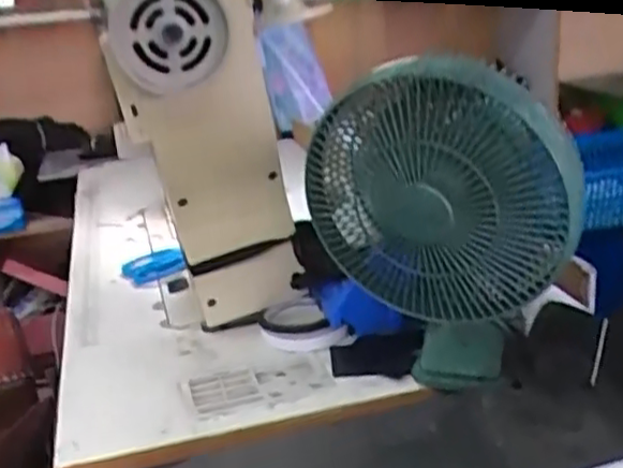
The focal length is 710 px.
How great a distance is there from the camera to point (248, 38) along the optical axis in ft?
1.996

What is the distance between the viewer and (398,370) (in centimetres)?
71.9

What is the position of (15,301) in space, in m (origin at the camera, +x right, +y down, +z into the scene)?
(-0.841, 0.190, 2.001)

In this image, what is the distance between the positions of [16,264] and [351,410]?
152.3 centimetres

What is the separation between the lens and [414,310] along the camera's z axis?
644mm

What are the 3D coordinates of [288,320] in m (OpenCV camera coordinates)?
(-0.027, 0.103, 0.851)

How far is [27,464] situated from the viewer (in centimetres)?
79.5

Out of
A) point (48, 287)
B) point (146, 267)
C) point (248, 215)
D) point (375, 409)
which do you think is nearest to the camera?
point (375, 409)

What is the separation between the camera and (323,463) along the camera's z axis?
2.102 ft

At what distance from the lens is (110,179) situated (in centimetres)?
142.7

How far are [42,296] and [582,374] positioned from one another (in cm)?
160.9

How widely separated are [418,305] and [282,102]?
0.778 m

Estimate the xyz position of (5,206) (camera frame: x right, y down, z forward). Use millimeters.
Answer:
(-775, -69, 1787)

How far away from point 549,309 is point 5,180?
1551 millimetres

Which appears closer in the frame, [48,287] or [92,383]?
[92,383]

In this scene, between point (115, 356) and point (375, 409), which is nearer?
point (375, 409)

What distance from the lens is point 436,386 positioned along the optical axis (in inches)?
27.15

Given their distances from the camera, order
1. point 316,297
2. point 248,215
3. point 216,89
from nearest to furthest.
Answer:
point 216,89, point 248,215, point 316,297

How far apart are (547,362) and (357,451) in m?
0.195

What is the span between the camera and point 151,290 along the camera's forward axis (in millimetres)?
988

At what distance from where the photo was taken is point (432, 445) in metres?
0.662

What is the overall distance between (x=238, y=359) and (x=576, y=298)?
14.31 inches

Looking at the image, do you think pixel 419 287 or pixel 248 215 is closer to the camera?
pixel 419 287
